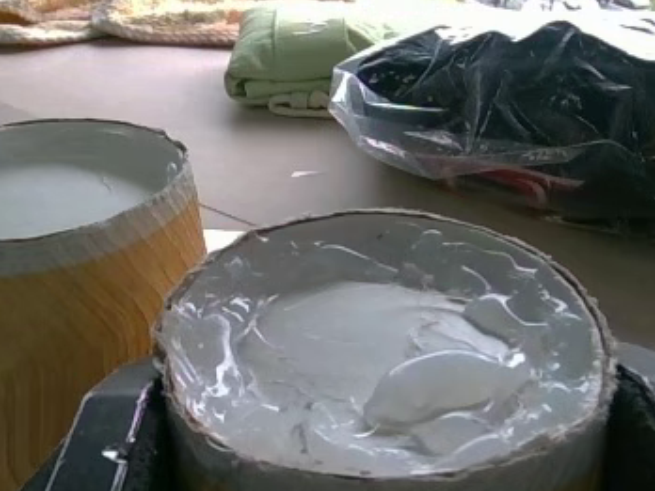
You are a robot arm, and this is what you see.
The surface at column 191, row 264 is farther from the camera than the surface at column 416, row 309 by 2.8 centimetres.
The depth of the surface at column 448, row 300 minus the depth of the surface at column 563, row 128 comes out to -16.3 centimetres.
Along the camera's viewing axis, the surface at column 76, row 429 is 7.2 centimetres out.
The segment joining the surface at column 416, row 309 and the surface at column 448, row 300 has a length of 0.5 centimetres.
